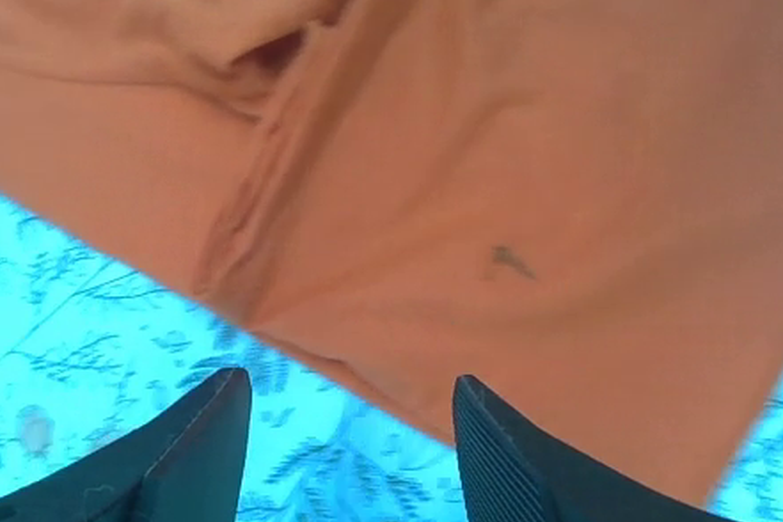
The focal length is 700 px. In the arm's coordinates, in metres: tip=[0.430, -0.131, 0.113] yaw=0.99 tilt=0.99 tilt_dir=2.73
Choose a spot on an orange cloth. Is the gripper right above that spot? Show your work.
Orange cloth: pixel (549, 135)
Where the gripper would land: (413, 379)
Offset right in the picture: about 0.046 m
Offset up in the picture: about 0.078 m
Picture right, in the arm's axes = (cos(yaw), sin(yaw)) = (cos(0.99), sin(0.99)) = (0.549, 0.836)
Picture up, in the arm's axes = (-sin(yaw), cos(yaw)) = (-0.836, 0.549)
Move = offset right * picture right + offset up * picture up = 0.046 * (0.549, 0.836) + 0.078 * (-0.836, 0.549) = (-0.040, 0.081) m
Target = tip + move = (0.430, -0.131) + (-0.040, 0.081) = (0.390, -0.050) m
Length of the move = sqrt((-0.040)^2 + 0.081^2) = 0.090 m
Lined up (within 0.02 m)? 0.090 >= 0.02, so no
